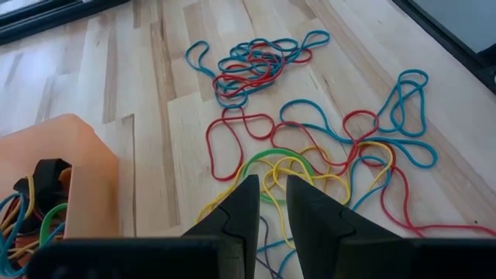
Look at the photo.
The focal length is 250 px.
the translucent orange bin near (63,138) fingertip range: 24 cm
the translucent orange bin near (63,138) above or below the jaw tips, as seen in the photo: above
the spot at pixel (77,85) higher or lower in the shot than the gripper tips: higher
